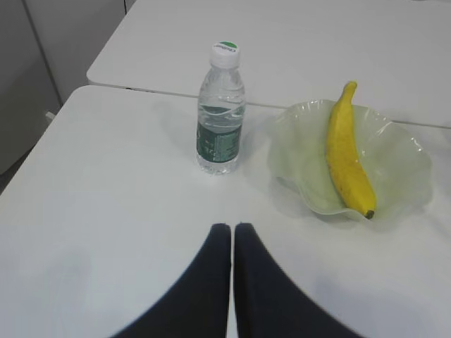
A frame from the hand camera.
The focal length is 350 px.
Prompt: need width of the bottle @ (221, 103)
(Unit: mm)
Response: My estimate is 55 millimetres.

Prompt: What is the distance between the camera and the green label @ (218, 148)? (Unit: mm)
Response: Depth: 428 millimetres.

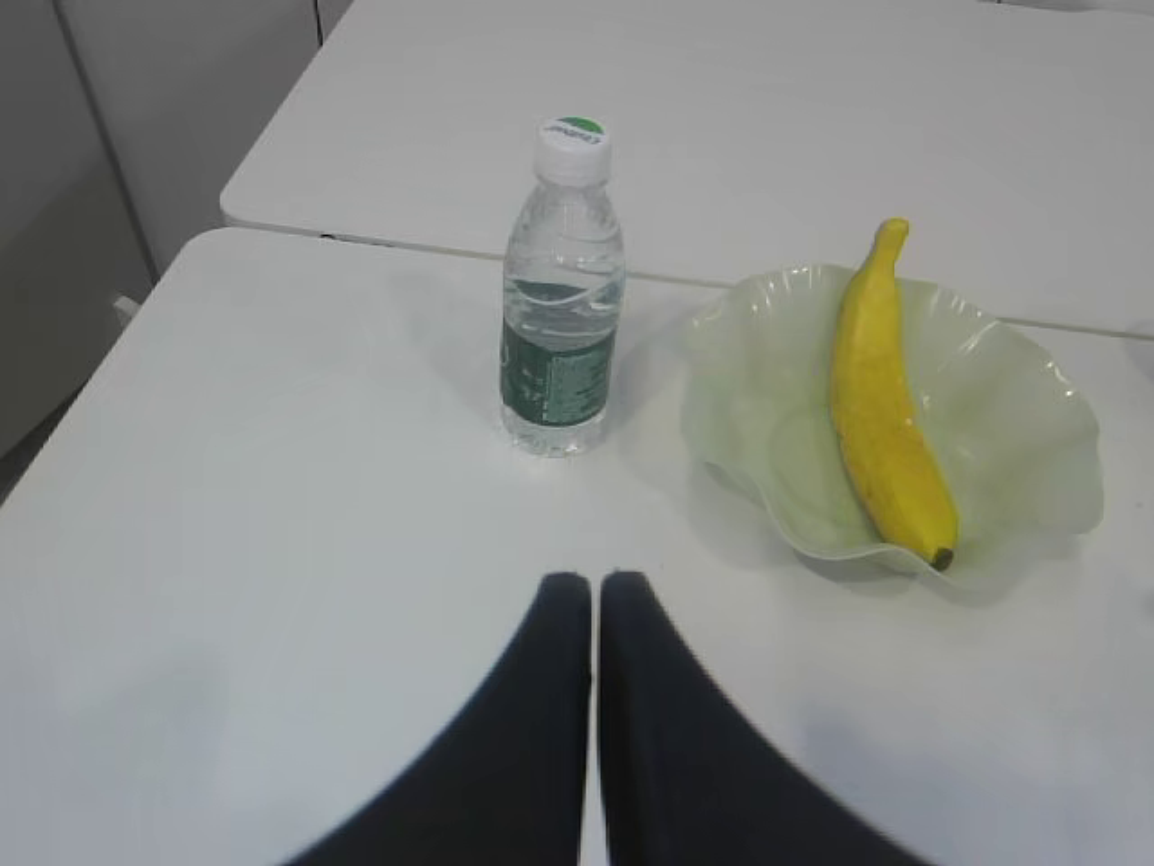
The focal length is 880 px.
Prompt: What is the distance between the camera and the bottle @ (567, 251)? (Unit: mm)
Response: Depth: 388 millimetres.

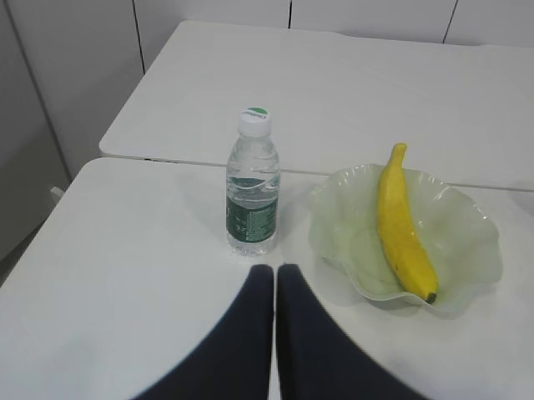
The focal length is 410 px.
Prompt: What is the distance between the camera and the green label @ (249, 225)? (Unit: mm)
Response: Depth: 437 millimetres.

